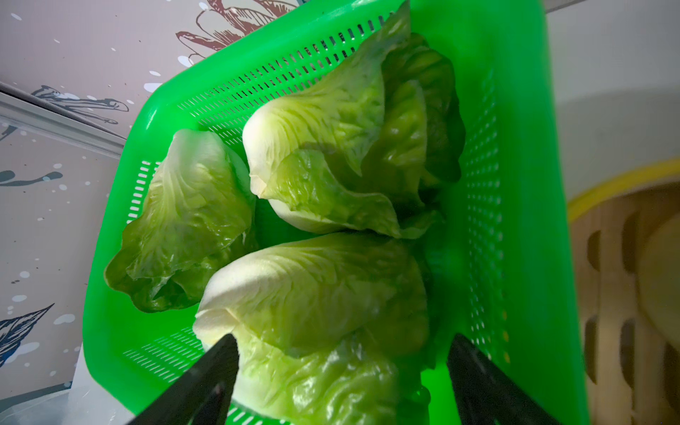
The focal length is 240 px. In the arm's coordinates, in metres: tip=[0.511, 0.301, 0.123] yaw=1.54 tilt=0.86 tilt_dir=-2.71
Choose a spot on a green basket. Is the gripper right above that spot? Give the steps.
Green basket: at (149, 347)
Spot straight below the gripper: (353, 341)
Gap right in the picture ≈ -0.244 m
Gap up in the picture ≈ -0.037 m
Picture right, in the arm's axes = (cos(yaw), sin(yaw)) = (cos(1.54), sin(1.54)) = (0.031, 1.000)
Picture up, in the arm's axes = (-sin(yaw), cos(yaw)) = (-1.000, 0.031)
Move = gap right × picture right + gap up × picture up = -0.244 × (0.031, 1.000) + (-0.037) × (-1.000, 0.031) = (0.029, -0.245) m
Target = tip + move = (0.511, 0.301) + (0.029, -0.245) = (0.540, 0.056) m
Distance to move = √(0.029² + (-0.245)²) = 0.247 m
Lined up (within 0.02 m)? 0.247 ≥ 0.02, so no
